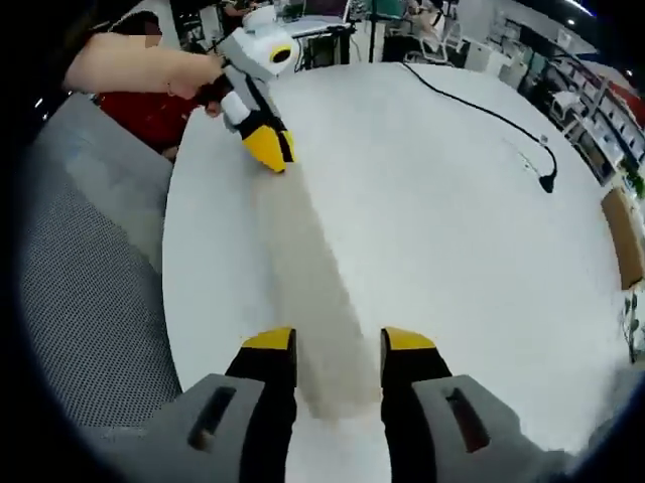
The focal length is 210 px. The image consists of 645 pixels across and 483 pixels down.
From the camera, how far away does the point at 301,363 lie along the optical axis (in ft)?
0.51

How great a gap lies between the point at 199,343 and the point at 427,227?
10.33 inches

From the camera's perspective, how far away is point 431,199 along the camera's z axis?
0.23m

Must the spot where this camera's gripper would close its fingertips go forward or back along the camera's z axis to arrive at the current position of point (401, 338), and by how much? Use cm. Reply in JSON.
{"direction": "back", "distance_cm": 3.1}

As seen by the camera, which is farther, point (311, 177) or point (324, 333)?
point (311, 177)

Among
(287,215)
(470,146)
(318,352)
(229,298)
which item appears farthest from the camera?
(470,146)

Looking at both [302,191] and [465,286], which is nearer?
[465,286]

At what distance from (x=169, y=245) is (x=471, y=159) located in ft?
1.44

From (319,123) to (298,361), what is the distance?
0.32 m

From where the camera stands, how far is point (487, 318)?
159 mm

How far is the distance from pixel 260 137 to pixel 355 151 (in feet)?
0.42

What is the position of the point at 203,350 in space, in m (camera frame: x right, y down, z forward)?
(-0.126, 0.112, 0.157)

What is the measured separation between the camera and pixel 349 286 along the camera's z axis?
0.606 ft

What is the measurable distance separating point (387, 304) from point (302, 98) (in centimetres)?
39.3

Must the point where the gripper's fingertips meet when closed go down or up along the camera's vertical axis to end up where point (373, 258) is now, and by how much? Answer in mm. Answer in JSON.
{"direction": "up", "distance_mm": 35}

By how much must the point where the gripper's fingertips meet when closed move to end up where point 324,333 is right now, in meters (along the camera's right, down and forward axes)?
(-0.019, 0.026, 0.038)

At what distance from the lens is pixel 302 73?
435mm

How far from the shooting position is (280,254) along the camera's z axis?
202mm

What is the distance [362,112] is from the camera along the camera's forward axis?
31.6 cm

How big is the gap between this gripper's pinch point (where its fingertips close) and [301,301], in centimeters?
6.5

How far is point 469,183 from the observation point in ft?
0.78

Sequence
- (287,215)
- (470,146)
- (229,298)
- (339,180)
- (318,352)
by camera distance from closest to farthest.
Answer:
1. (318,352)
2. (229,298)
3. (287,215)
4. (339,180)
5. (470,146)

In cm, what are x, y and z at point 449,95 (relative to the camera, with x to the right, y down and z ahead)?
(25.7, -31.0, 34.1)

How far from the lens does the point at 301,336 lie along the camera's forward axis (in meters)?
0.17

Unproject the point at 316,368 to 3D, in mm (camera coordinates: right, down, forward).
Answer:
(-13, 110, 151)

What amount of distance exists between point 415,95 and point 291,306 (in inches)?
17.91
